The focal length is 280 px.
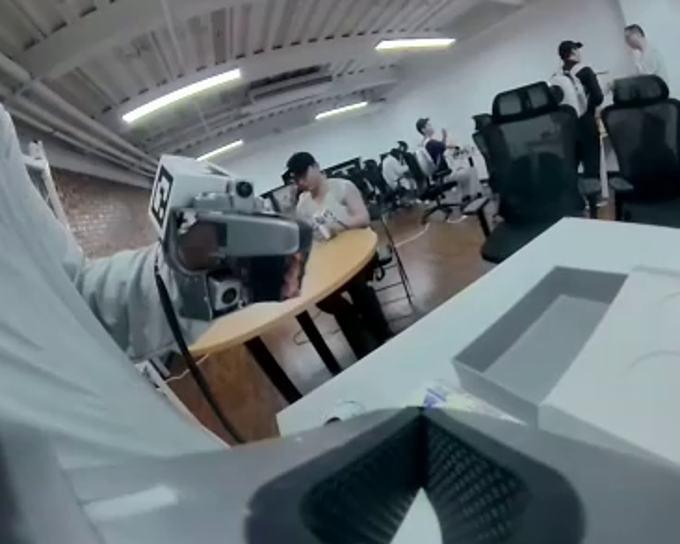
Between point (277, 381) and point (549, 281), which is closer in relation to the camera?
point (549, 281)

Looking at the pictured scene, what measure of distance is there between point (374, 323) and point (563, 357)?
146.4 centimetres

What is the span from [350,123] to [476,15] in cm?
301.0

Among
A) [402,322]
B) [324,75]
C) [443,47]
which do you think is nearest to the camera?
[402,322]

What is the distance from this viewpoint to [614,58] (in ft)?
5.510

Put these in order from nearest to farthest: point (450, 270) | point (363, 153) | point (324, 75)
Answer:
point (450, 270) < point (324, 75) < point (363, 153)

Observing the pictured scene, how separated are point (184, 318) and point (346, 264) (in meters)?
0.759

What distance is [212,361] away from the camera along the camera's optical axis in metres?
3.000

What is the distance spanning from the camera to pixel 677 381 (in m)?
0.105

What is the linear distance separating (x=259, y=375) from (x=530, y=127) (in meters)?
2.621

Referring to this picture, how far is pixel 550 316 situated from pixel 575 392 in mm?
205

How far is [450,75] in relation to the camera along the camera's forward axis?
12.105 ft

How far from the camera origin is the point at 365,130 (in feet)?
17.591

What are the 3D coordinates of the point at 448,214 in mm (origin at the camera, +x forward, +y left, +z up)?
(3835, -1553, 864)

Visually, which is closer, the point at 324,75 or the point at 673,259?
the point at 673,259

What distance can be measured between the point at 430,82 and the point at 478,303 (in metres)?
5.028

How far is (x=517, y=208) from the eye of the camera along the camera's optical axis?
4.258ft

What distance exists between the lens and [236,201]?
0.945 feet

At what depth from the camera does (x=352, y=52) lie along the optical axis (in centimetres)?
380.7

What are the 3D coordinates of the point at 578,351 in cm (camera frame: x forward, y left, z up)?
(25.2, -28.4, -10.2)

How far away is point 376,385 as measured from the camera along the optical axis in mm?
398

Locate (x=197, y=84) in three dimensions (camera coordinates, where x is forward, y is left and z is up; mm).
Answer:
(3599, 2153, 2570)

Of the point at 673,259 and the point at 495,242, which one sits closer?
the point at 673,259
